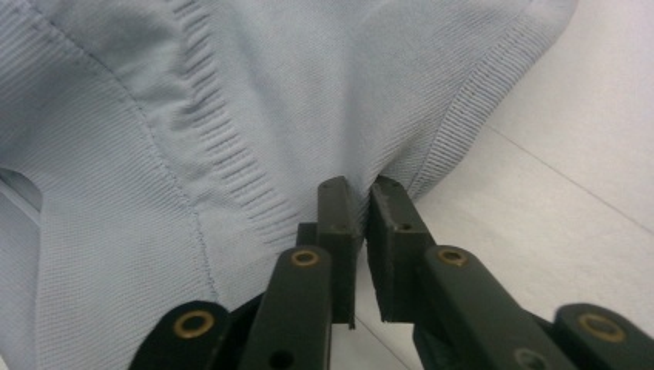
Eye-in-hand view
Do you think the spot at 397,236 or the fabric @ 232,131 is closer to the camera? Use a full sentence.
From the camera's viewpoint, the closer of the spot at 397,236 and the fabric @ 232,131 is the spot at 397,236.
Can you tell me whether the spot at 495,144 or the spot at 102,322 is closer to the camera? Use a full sentence.
Weighing the spot at 495,144 against the spot at 102,322 for camera distance, the nearer is the spot at 102,322.
Say the depth of the spot at 636,190. Answer in centimeters. Use a full sentence.
From the look of it, the spot at 636,190 is 13.0cm from the camera.
Give the depth of the spot at 270,241 relative to the camera. Answer in centimeters. Use a full sentence.
The distance from the camera to the spot at 270,241 is 12.0cm.
